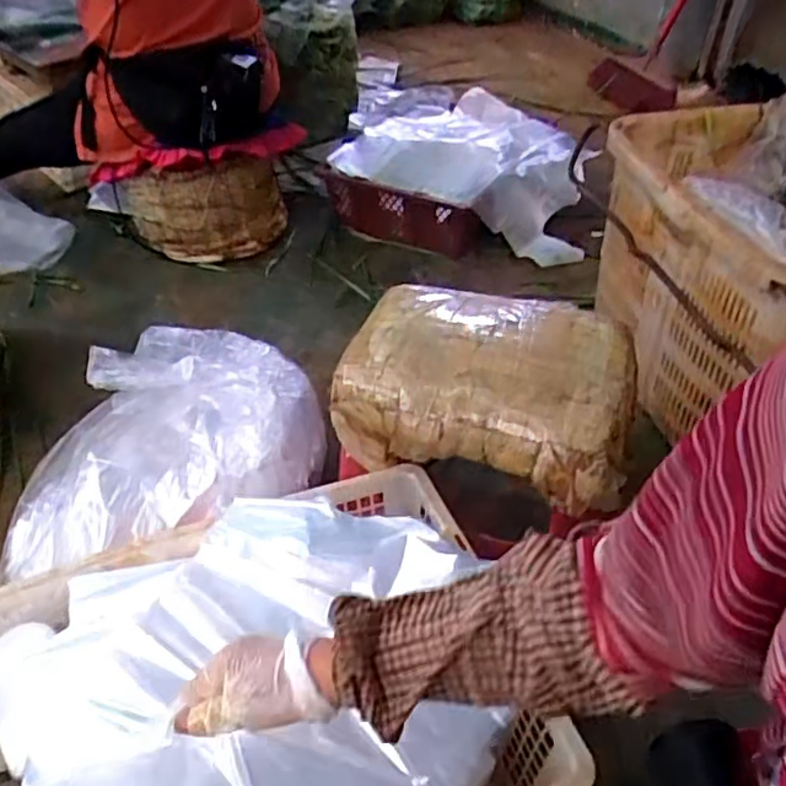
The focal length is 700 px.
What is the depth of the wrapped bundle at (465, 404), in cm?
77.2
